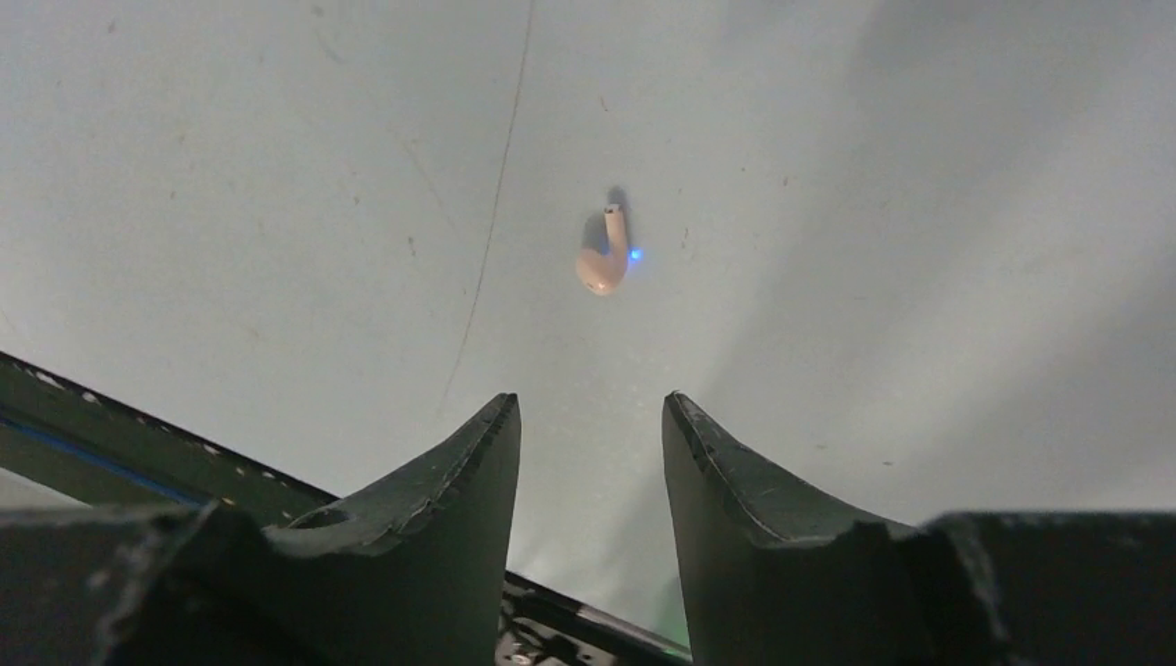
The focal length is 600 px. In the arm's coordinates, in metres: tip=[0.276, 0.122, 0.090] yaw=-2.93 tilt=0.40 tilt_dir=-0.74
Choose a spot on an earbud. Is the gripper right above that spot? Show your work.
Earbud: at (602, 269)
Going straight down, the gripper lands at: (644, 269)
Gap right in the picture ≈ -0.014 m
Gap up in the picture ≈ 0.001 m
Picture right, in the arm's axes = (cos(yaw), sin(yaw)) = (cos(-2.93), sin(-2.93)) = (-0.978, -0.210)
Picture up, in the arm's axes = (-sin(yaw), cos(yaw)) = (0.210, -0.978)
Move = gap right · picture right + gap up · picture up = -0.014 · (-0.978, -0.210) + 0.001 · (0.210, -0.978) = (0.014, 0.002) m
Goal = tip + move = (0.276, 0.122) + (0.014, 0.002) = (0.290, 0.124) m
Distance to move = √(0.014² + 0.002²) = 0.014 m
Lined up (within 0.02 m)? 0.014 < 0.02, so yes
